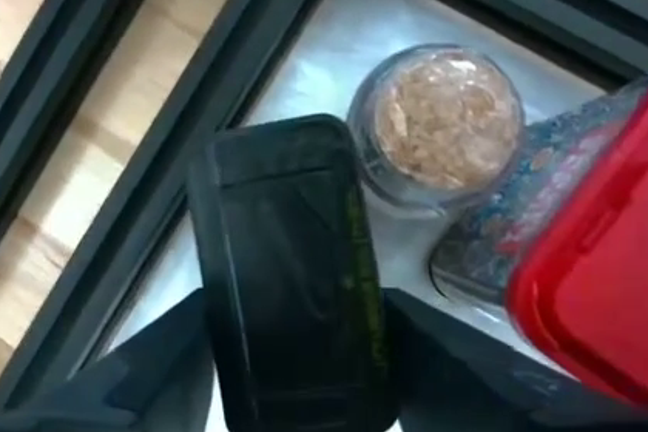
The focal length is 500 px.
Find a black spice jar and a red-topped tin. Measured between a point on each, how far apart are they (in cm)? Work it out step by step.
Black spice jar: at (293, 249), depth ≈ 9.0 cm
Red-topped tin: at (642, 253), depth ≈ 8.2 cm
Offset in the image plane ≈ 5.8 cm
Depth offset = 9.0 - 8.2 = 0.8 cm
Distance = sqrt(offset in the image plane^2 + depth offset^2) = sqrt(5.8^2 + 0.8^2) = 5.9 cm
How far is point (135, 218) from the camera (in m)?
0.16
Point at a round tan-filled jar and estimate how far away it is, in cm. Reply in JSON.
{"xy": [437, 122], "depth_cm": 11.0}
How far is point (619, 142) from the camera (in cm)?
8.5
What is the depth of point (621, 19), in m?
0.14
